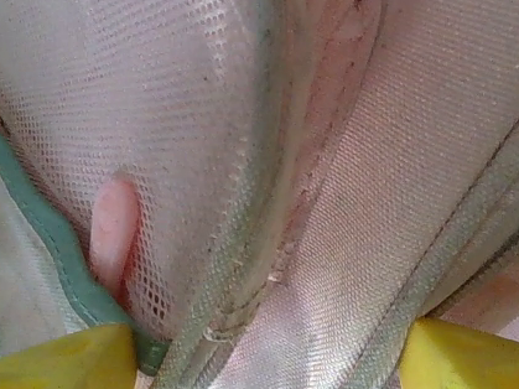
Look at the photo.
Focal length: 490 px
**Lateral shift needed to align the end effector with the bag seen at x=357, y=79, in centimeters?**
It's 1.8 cm right.

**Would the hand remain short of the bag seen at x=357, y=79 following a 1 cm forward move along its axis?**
yes

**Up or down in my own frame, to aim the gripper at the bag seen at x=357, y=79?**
You'd move up.

